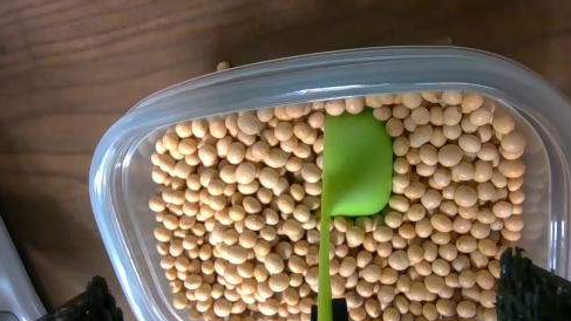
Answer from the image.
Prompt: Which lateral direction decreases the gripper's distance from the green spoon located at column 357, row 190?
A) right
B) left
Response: A)

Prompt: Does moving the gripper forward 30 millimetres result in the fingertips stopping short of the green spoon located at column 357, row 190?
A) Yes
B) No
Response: A)

